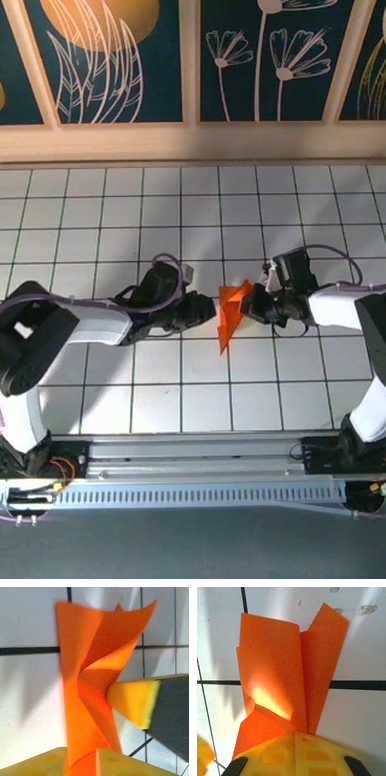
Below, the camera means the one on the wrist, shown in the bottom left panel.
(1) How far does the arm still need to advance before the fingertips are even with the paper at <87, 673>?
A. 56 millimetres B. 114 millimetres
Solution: A. 56 millimetres
